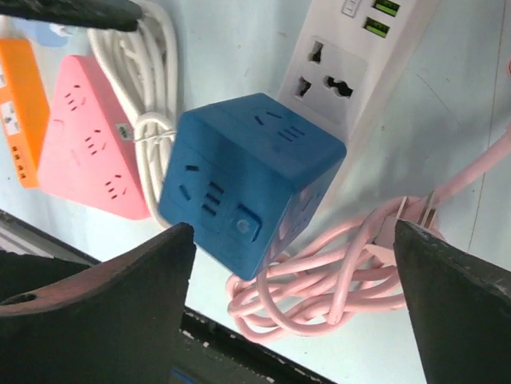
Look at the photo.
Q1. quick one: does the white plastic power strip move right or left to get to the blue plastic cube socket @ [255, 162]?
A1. left

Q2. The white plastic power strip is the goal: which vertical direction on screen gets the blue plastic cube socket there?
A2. up

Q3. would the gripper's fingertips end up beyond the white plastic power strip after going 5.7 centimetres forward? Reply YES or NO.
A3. NO

